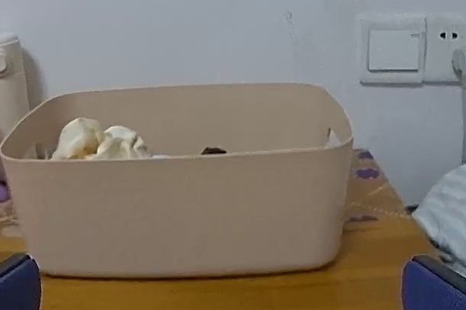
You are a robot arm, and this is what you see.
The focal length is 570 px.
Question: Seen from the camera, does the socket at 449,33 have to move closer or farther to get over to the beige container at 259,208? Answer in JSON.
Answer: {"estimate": "closer"}

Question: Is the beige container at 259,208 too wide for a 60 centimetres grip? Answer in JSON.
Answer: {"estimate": false}

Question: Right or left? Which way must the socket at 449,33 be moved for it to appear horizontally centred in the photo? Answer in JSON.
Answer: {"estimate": "left"}

